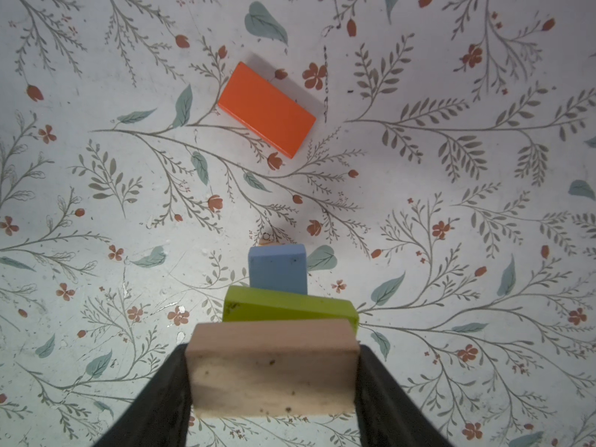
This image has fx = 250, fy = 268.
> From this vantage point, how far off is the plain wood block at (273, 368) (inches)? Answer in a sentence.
From the viewpoint of this photo, the plain wood block at (273, 368) is 3.3 inches away.
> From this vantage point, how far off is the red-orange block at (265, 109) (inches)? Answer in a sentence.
From the viewpoint of this photo, the red-orange block at (265, 109) is 6.3 inches away.
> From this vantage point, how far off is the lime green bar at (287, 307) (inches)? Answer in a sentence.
From the viewpoint of this photo, the lime green bar at (287, 307) is 4.3 inches away.
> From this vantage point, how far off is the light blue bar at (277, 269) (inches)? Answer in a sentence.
From the viewpoint of this photo, the light blue bar at (277, 269) is 4.7 inches away.
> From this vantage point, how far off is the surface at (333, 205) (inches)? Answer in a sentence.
From the viewpoint of this photo, the surface at (333, 205) is 7.6 inches away.
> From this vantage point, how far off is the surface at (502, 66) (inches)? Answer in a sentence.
From the viewpoint of this photo, the surface at (502, 66) is 7.2 inches away.
